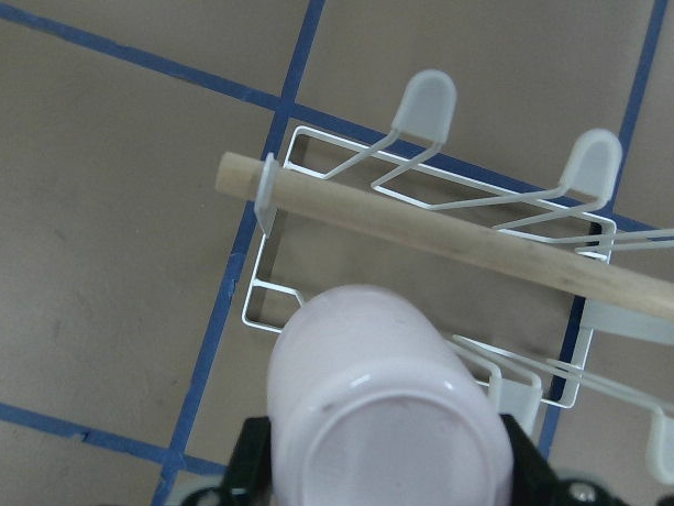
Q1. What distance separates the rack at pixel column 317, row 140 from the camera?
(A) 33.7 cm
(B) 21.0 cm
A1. A

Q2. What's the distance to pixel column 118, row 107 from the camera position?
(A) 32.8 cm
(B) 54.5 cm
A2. A

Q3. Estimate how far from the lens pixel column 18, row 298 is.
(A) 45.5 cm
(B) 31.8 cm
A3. B

